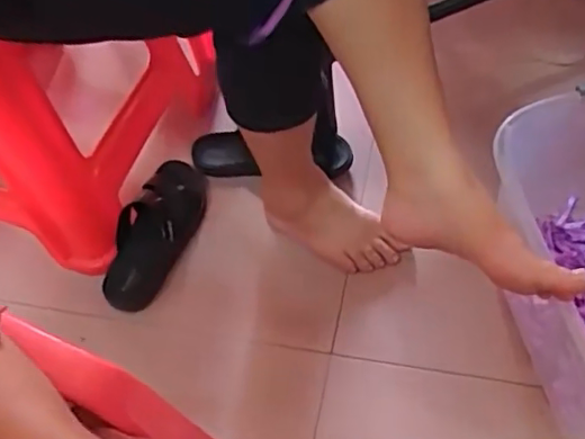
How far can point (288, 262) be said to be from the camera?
962 mm

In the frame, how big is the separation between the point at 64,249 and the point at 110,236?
6.7 centimetres

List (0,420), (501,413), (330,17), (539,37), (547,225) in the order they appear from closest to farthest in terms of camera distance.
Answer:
1. (0,420)
2. (330,17)
3. (501,413)
4. (547,225)
5. (539,37)

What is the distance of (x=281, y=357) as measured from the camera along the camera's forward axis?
3.016 ft

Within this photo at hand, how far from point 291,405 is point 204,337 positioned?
160 millimetres

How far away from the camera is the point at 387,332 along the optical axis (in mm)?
903

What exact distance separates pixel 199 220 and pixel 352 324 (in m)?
0.278

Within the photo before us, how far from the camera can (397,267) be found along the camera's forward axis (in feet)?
3.102

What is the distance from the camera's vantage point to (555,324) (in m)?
0.844

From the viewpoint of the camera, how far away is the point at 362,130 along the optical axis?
42.53 inches

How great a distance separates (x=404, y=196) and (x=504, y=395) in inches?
13.89

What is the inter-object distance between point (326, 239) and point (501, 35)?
0.458 meters

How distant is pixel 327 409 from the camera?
2.965 ft

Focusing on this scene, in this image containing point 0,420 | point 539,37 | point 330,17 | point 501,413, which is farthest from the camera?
point 539,37

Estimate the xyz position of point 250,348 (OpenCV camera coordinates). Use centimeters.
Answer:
(-5.9, 18.5, 93.1)

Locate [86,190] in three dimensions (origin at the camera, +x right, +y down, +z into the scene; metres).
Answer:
(-0.276, -0.037, 0.911)

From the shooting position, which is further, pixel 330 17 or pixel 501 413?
pixel 501 413

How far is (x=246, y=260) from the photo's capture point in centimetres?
96.8

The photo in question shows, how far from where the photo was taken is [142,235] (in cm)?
97.6

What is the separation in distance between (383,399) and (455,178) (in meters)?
0.395

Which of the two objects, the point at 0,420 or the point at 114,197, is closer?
the point at 0,420

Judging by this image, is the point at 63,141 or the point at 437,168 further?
the point at 63,141

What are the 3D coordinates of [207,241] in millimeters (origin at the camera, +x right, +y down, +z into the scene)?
(-124, 33, 977)
